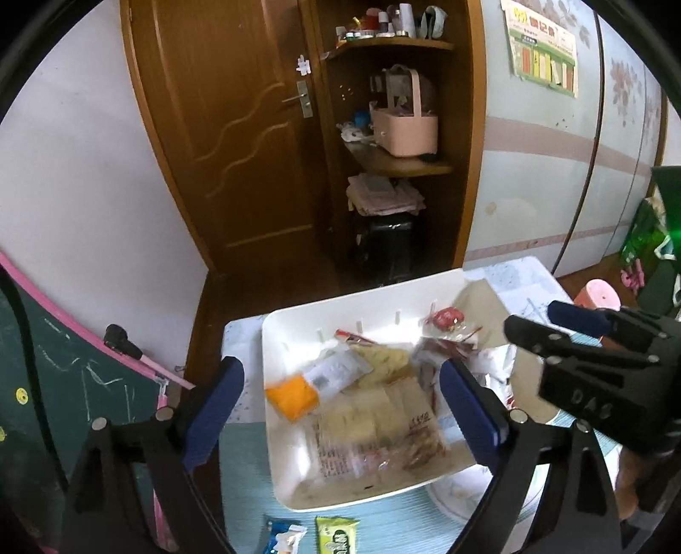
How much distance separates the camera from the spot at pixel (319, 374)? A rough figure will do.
11in
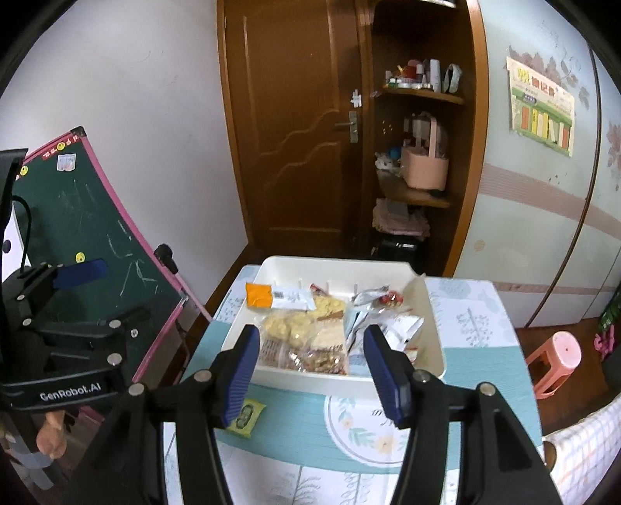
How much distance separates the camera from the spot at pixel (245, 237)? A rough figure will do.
71in
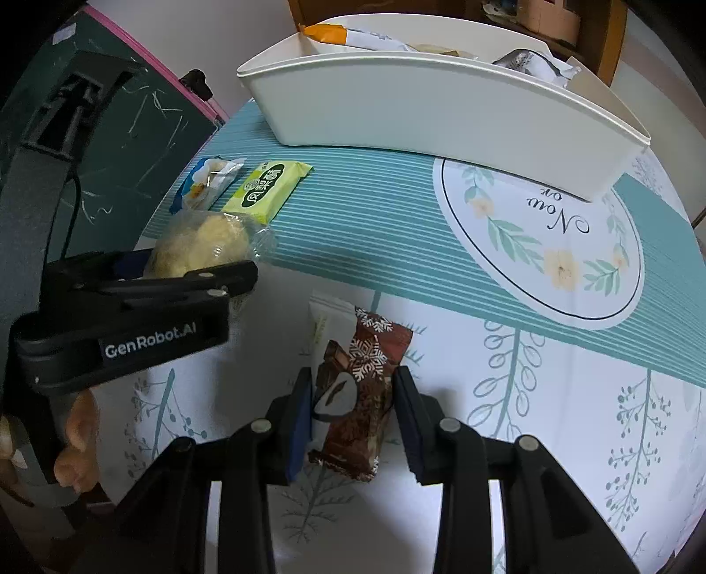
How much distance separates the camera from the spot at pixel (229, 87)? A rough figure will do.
29in
